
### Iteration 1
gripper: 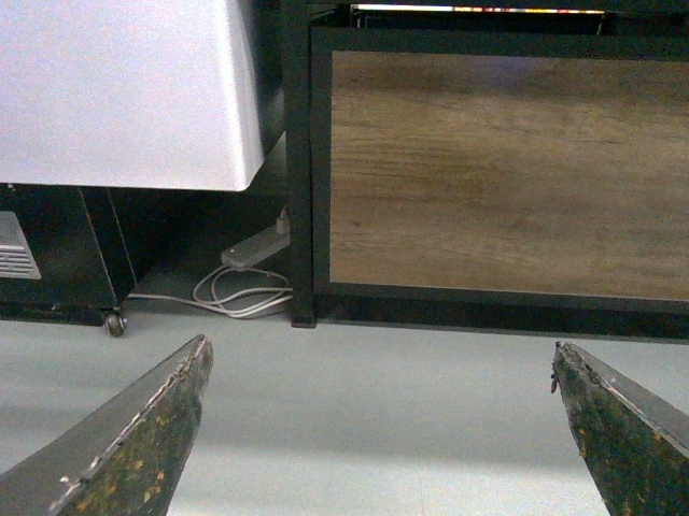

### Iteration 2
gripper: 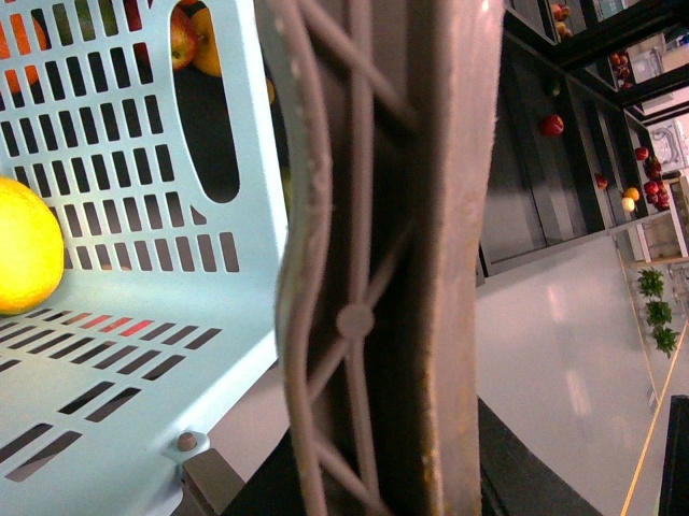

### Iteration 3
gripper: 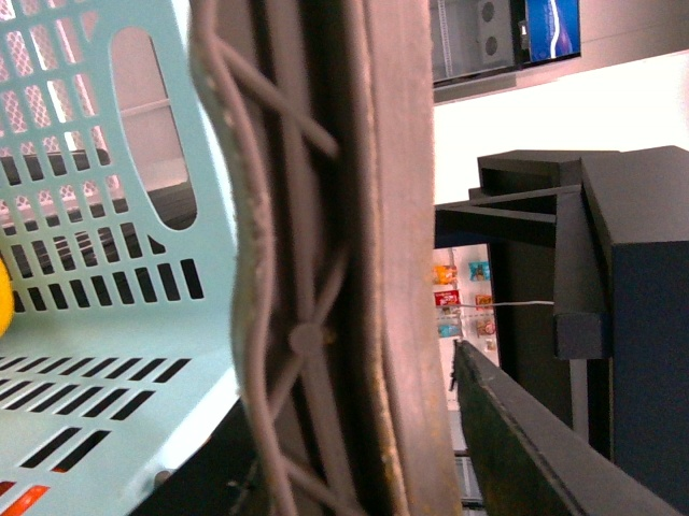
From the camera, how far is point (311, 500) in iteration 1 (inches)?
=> The depth is 24.1 inches.
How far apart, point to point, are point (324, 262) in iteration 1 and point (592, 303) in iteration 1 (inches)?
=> 19.7 inches
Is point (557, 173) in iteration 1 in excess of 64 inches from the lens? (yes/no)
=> No.
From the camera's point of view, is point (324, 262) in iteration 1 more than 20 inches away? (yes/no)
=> Yes.
